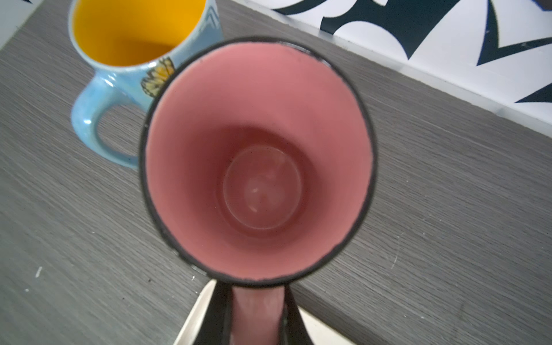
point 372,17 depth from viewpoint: 227 mm.
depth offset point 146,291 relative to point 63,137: -43 mm.
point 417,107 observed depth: 215 mm.
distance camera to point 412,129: 209 mm.
